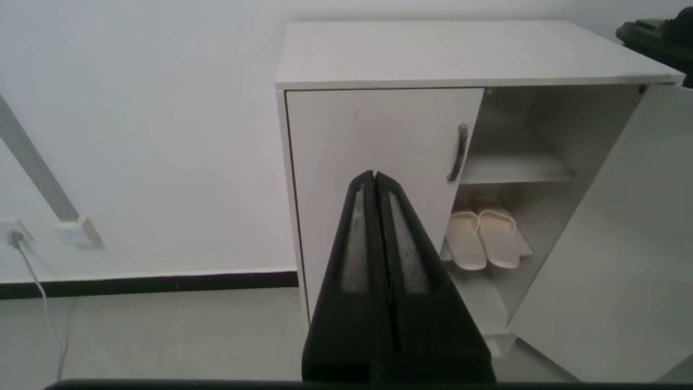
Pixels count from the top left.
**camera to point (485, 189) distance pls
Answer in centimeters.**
102 cm

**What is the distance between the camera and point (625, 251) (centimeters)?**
65 cm

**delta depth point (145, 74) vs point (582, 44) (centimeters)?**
15 cm

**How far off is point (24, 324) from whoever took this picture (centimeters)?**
113 cm

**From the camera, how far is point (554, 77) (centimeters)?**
48 cm

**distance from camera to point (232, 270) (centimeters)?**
117 cm

